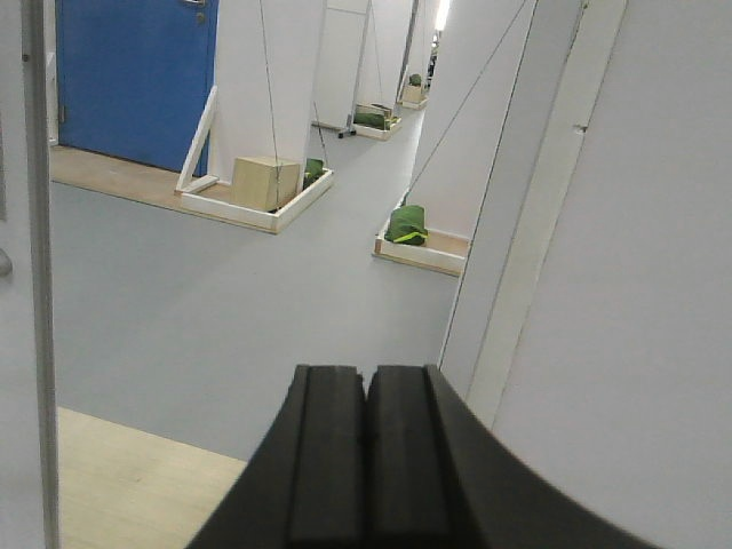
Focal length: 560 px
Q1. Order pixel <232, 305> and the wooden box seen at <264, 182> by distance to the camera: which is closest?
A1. pixel <232, 305>

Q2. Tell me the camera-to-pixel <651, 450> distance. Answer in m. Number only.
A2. 0.53

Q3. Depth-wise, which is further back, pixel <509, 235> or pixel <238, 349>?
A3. pixel <238, 349>

